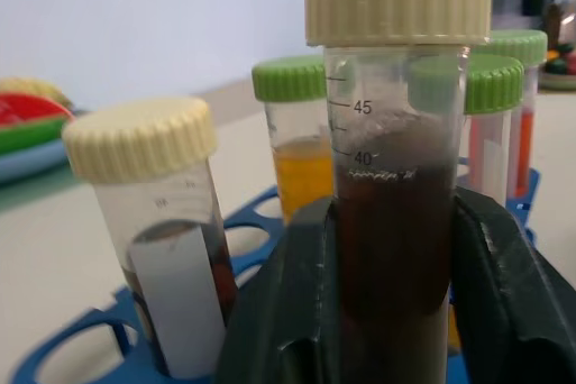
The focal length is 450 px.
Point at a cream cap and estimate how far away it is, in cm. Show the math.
Position in the image: (136, 142)
Edge pixels: (70, 158), (211, 123)
Size in the image = √((211 - 70)² + (158 - 123)²) = 145 px
True size ≈ 3.6 cm
Depth = focal length × true size / size in the image = 450 × 3.6 / 145 = 11.2 cm
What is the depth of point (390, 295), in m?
0.084
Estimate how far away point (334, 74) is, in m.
0.080
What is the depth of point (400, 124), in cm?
7.7
